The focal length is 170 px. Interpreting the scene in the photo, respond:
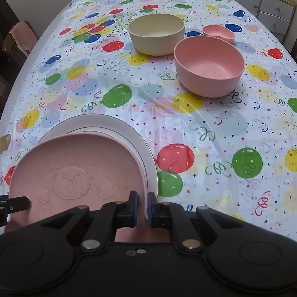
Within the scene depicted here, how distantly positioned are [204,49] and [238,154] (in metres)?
0.187

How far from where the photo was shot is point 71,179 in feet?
0.586

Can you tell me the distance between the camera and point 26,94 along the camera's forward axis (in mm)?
326

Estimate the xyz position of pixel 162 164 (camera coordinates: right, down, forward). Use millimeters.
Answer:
(18, 20, 223)

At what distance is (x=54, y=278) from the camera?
0.108ft

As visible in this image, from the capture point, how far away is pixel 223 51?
0.784 ft

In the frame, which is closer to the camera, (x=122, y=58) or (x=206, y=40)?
(x=206, y=40)

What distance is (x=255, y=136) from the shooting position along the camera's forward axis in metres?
0.219

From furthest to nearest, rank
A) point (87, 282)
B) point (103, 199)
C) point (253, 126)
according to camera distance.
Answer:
point (253, 126)
point (103, 199)
point (87, 282)

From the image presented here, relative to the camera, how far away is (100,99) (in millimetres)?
278

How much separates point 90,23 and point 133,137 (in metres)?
0.472

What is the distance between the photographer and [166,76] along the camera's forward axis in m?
0.276

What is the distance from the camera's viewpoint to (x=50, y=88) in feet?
1.031

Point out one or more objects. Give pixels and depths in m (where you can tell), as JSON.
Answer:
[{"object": "pink bowl", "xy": [208, 66], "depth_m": 0.268}, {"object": "cream bowl", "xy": [156, 37]}, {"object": "pink plate", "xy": [77, 155], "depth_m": 0.179}, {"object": "white plate", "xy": [104, 123], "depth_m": 0.223}, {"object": "yellowish cup", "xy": [3, 142], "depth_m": 0.267}, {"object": "drawer cabinet", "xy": [276, 13]}]

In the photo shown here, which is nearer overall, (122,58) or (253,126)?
(253,126)

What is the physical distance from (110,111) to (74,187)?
0.454ft

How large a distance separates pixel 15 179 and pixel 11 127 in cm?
21.5

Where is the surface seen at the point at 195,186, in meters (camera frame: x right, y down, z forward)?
(0.060, 0.048, 0.207)
